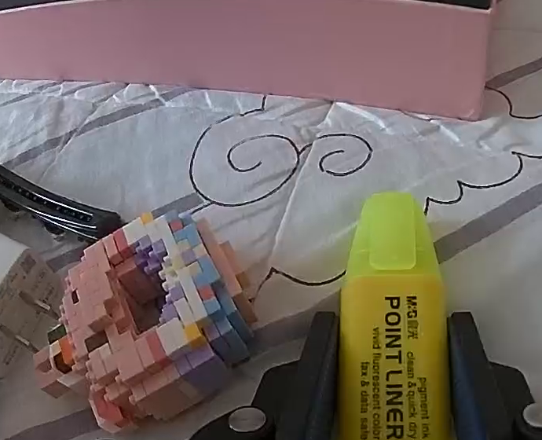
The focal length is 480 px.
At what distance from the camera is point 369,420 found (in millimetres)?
91

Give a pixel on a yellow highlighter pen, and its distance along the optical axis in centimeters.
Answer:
[395, 394], 9.3 centimeters

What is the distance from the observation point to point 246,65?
0.19m

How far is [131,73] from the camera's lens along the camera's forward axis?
21.8cm

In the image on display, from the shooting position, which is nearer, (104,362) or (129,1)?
(104,362)

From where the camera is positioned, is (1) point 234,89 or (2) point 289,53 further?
(1) point 234,89

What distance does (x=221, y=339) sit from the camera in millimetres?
110

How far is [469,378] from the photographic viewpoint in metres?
0.08

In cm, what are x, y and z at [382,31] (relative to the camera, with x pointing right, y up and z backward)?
(3.7, 6.6, -15.6)

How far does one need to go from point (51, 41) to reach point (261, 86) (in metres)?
0.12

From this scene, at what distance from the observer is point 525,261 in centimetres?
12.2

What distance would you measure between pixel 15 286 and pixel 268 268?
8.0cm

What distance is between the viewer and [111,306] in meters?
0.12

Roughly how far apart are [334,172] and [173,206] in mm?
56

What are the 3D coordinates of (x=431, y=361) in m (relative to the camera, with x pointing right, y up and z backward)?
(0.033, -0.030, -0.095)

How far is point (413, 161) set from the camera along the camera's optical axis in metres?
0.16

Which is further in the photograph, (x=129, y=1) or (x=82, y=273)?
(x=129, y=1)

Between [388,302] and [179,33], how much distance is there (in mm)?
145
